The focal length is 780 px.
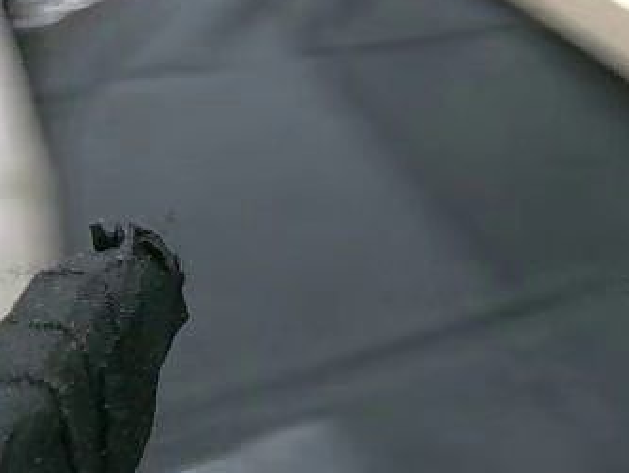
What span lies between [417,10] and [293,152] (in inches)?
6.39

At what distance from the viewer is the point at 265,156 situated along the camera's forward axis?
334mm

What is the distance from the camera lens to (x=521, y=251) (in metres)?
0.287

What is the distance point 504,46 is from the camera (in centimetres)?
41.1

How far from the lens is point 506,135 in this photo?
13.62 inches

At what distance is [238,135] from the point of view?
34.6 centimetres

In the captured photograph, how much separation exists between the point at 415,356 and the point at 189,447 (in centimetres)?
7.4

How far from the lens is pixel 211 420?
23.4cm

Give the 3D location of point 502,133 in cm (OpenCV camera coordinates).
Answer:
(8.6, -4.7, 34.7)

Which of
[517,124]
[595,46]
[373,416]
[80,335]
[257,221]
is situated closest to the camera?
[80,335]

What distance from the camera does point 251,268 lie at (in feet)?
0.921

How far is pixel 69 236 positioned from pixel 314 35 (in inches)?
7.50

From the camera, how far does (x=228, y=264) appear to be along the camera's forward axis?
283 mm

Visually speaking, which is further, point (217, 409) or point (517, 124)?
point (517, 124)

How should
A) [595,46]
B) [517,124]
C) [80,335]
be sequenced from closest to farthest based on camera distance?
[80,335] < [517,124] < [595,46]

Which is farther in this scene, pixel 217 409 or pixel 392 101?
pixel 392 101

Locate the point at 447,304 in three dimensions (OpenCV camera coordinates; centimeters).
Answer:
(4.6, 2.3, 26.7)

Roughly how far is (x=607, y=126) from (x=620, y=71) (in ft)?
0.191

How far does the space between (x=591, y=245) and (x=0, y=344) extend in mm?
252

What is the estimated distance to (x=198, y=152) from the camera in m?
0.335

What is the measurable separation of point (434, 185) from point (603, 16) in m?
0.166

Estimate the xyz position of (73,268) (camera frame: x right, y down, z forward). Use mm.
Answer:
(-26, 3, 88)

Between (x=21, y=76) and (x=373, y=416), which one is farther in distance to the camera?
(x=21, y=76)
